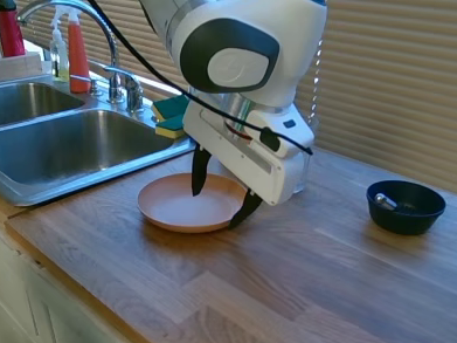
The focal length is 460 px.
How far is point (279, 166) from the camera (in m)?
0.573
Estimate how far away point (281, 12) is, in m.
0.477
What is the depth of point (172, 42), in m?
0.489
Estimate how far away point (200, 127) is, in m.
0.661
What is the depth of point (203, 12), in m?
0.460
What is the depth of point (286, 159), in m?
0.571
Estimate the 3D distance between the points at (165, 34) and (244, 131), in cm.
14.9
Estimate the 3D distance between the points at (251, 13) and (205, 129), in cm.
20.9
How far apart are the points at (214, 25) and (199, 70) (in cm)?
4.6
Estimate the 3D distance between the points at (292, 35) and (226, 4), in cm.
8.1
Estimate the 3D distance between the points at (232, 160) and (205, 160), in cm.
6.3
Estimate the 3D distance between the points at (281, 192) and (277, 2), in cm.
22.2
